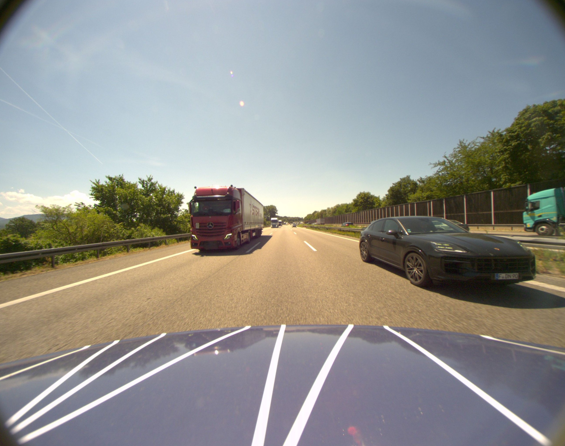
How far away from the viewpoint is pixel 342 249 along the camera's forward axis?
1033cm

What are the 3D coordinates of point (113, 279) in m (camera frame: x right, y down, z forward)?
(-5.58, 1.87, 6.58)

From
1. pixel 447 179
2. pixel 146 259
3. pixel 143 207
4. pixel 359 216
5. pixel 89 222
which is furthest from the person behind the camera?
pixel 359 216

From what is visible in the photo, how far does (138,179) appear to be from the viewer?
79.2ft

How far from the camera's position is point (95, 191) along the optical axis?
22117mm

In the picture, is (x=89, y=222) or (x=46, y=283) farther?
(x=89, y=222)

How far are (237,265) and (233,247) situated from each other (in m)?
3.00

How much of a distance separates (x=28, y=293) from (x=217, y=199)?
726cm

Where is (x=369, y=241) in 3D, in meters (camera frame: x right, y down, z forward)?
(3.11, 0.66, 7.11)

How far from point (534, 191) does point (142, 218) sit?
44.3m

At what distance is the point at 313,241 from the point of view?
16.9 meters

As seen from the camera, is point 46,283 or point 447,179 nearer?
point 46,283

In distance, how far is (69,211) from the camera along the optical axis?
13078 mm

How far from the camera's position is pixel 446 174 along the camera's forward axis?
34614mm

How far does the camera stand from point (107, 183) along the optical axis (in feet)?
68.3

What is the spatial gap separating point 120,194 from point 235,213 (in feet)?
54.8

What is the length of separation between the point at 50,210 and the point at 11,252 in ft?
13.5

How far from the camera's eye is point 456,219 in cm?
3287

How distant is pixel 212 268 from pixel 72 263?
8802 mm

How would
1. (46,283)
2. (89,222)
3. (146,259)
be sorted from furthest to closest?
(89,222) > (146,259) > (46,283)

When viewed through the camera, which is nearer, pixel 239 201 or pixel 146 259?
pixel 146 259

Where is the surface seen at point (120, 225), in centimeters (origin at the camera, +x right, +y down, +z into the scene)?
(-1507, 29, 1861)

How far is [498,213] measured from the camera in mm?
26283
